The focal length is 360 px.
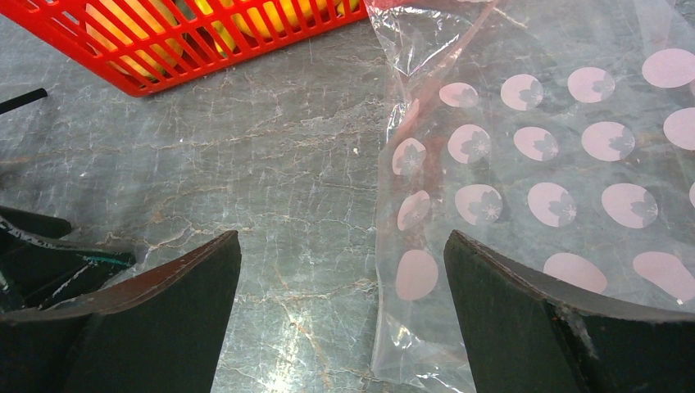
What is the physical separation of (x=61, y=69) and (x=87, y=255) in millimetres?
300

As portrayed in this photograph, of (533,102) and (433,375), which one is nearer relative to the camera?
(433,375)

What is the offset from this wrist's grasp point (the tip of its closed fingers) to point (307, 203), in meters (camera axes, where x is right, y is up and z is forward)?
(-0.029, 0.012, 0.132)

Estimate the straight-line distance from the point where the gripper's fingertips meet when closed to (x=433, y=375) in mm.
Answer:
84

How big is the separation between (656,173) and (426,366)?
0.161 meters

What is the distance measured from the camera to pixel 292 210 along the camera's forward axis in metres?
0.281

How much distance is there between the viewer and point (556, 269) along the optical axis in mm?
172

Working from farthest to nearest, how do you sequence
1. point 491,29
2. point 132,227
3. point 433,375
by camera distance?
point 132,227
point 491,29
point 433,375

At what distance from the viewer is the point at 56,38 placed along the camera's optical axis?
270 mm

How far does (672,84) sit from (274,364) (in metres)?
0.299

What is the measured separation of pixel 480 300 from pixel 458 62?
0.201 m

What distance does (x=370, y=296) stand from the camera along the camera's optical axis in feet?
0.805

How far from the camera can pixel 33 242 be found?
204 mm

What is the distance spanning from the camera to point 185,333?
0.097 m

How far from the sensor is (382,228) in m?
0.211

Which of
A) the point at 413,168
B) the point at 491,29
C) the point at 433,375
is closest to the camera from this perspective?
the point at 433,375

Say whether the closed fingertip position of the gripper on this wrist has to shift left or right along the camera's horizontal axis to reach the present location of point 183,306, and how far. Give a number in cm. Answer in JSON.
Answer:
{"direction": "left", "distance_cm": 4.3}

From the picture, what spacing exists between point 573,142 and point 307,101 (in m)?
0.211

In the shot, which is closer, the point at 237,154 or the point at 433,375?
the point at 433,375

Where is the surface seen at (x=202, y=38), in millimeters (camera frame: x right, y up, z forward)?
(-132, 147, 324)

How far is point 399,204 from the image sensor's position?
21.0 centimetres

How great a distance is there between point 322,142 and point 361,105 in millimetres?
48

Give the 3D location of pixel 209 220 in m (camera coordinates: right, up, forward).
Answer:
(-0.113, -0.019, 0.293)

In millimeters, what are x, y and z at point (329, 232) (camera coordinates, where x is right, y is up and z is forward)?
(-12, -26, 268)

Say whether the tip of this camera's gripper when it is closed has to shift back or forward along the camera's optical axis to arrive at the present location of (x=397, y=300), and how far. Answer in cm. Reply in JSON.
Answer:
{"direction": "forward", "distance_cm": 2.5}

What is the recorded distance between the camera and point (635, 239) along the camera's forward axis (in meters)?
0.176

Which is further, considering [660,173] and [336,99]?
[336,99]
